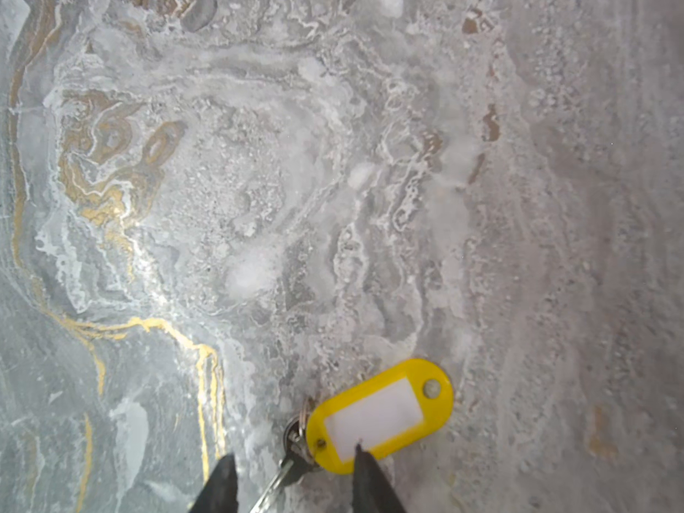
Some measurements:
Query: Camera distance of the small silver key @ (296, 465) (centimeters)? Leave out the unit.
Result: 12.3
Query: how long the yellow tag @ (396, 407) is (centimeters)? Leave out the unit.
Result: 5.0
